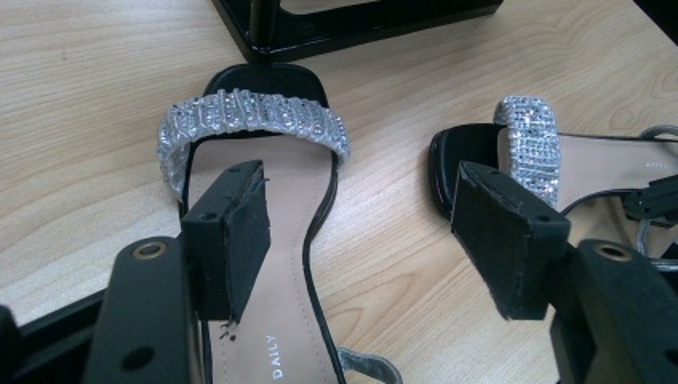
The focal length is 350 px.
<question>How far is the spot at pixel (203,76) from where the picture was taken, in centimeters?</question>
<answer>~22.0 cm</answer>
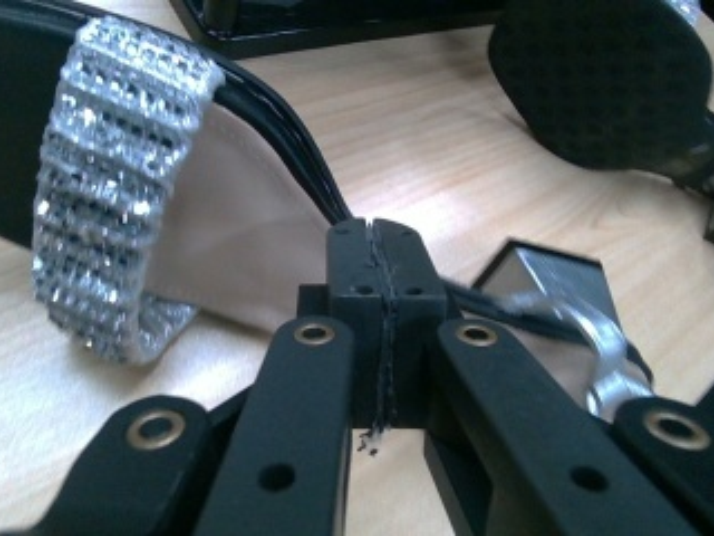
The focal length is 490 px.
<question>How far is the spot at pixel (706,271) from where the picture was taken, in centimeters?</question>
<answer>~30.3 cm</answer>
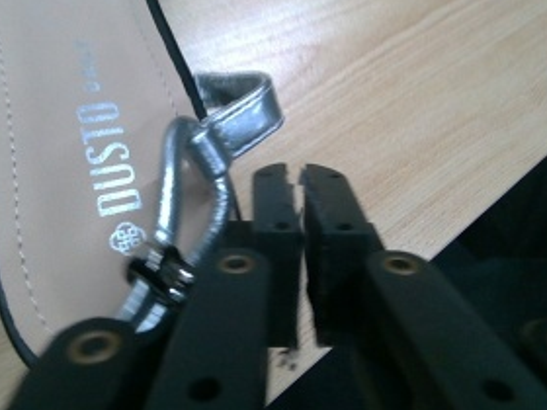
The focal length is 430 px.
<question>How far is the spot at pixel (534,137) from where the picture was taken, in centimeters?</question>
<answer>~21.2 cm</answer>
